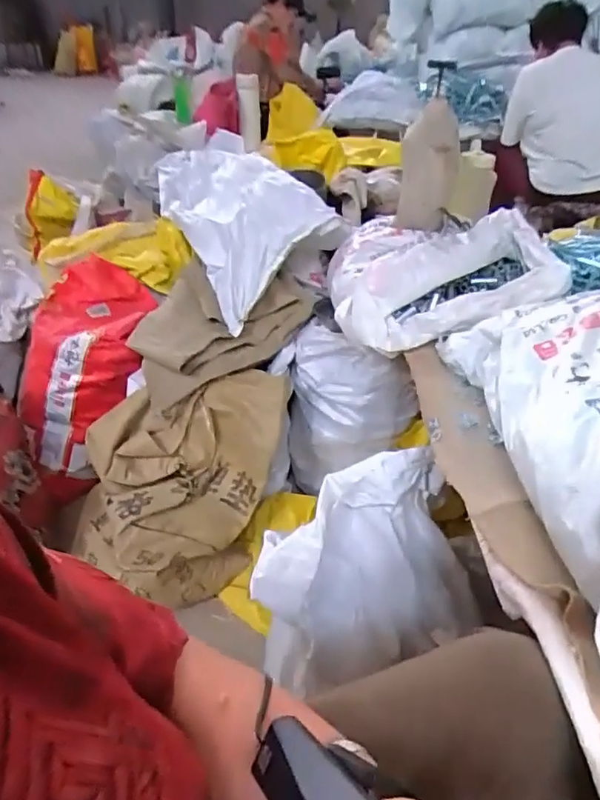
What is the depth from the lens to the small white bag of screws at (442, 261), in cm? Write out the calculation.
Edge pixels: (334, 317), (544, 241)
Real span across the view ≈ 36.5 cm
Span in the image = sqrt((544 - 334)^2 + (317 - 241)^2) = 223 px
Focal length ≈ 570 px
Distance from the camera = focal length * real span / span in the image = 570 * 36.5 / 223 = 93.3 cm
